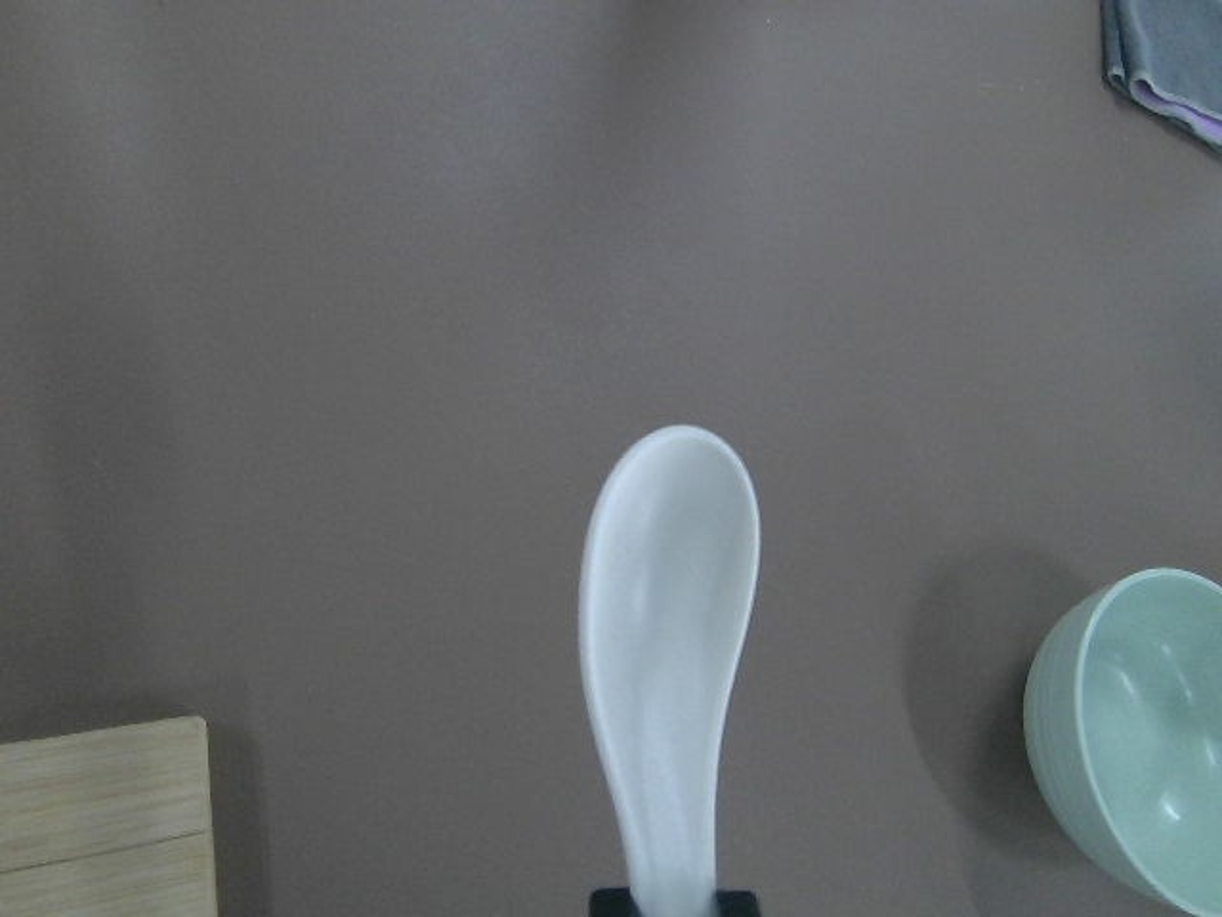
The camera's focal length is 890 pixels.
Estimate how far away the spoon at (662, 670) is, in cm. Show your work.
Real size ≈ 2.9 cm
Edge pixels: (582, 660), (731, 679)
Size in pixels = sqrt((731 - 582)^2 + (679 - 660)^2) = 150 px
Depth = focal length * real size / size in pixels = 890 * 2.9 / 150 = 17.2 cm
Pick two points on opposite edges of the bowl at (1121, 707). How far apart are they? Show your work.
Real size ≈ 11.4 cm
Edge pixels: (1122, 579), (1122, 881)
Size in pixels = 881 - 579 = 302 px
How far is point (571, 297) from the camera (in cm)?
37.2
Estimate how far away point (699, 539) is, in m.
0.18
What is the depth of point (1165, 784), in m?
0.39
